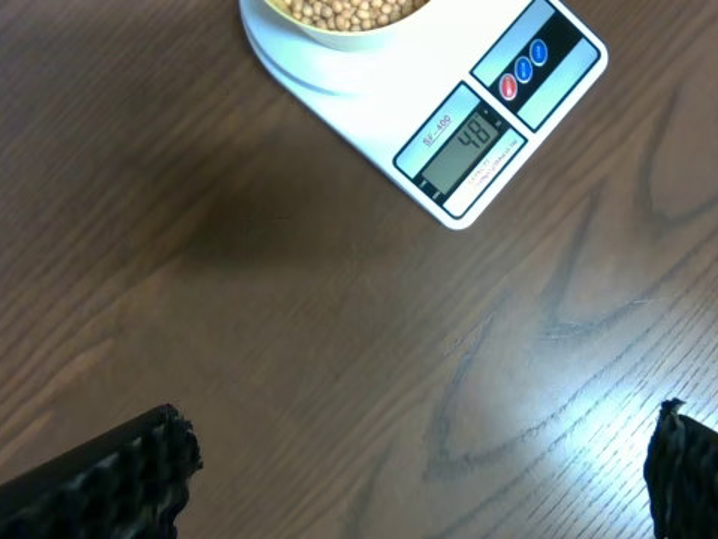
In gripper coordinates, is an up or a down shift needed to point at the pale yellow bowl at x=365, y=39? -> up
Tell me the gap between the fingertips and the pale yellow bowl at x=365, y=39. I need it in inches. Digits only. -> 8.6
